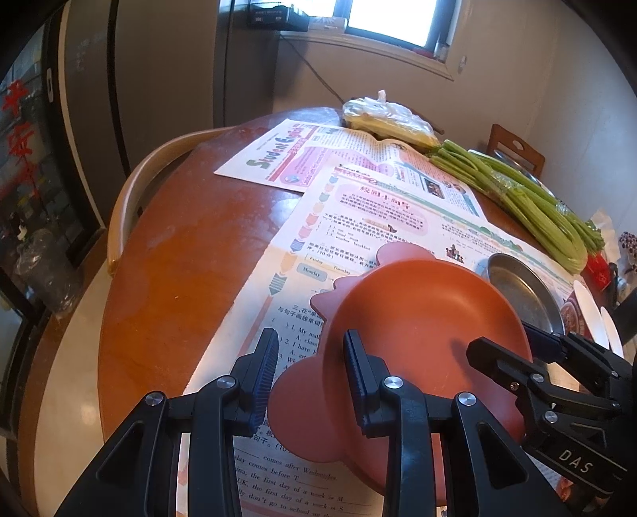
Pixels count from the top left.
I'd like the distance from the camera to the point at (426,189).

31.4 centimetres

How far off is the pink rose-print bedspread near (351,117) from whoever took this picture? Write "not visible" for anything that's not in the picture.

not visible

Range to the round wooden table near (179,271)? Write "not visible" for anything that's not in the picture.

16.6 centimetres

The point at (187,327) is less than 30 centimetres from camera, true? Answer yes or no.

Yes

